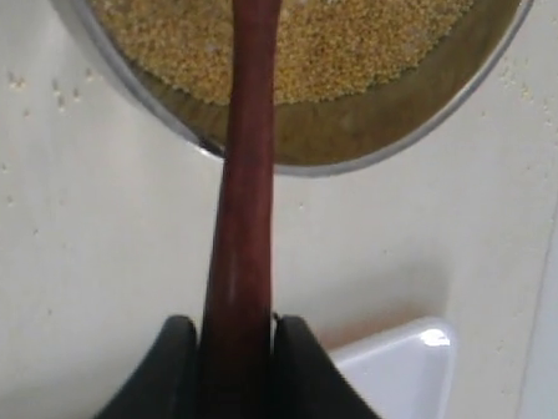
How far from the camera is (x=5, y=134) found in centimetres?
16.3

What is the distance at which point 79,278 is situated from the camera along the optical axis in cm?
19.4

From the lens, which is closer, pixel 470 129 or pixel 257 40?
pixel 257 40

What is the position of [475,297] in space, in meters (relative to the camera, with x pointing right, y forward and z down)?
(0.108, 0.351, 0.048)

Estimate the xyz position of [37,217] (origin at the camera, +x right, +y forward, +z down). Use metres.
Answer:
(-0.071, 0.178, 0.002)

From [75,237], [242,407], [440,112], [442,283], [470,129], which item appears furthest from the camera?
[442,283]

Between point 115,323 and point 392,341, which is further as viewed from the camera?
point 392,341

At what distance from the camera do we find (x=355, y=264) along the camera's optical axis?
0.277 m

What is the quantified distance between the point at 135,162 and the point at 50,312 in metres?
0.055

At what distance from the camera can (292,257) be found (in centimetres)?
25.0

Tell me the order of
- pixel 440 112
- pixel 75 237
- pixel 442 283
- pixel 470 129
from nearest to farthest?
pixel 440 112, pixel 75 237, pixel 470 129, pixel 442 283

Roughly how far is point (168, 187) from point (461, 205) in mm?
166

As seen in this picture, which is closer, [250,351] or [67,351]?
[250,351]

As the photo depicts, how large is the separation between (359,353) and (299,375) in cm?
20.3

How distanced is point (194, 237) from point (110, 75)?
0.112 m

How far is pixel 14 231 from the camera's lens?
17.5cm

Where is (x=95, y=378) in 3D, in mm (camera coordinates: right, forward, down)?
(-64, 212, 59)

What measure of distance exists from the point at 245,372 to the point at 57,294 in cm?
10.9

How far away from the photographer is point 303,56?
0.169 m

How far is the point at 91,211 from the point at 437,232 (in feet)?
0.592

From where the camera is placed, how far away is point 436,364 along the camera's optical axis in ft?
1.112

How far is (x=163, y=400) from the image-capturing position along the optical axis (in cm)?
8.5

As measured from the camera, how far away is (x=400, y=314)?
12.27 inches
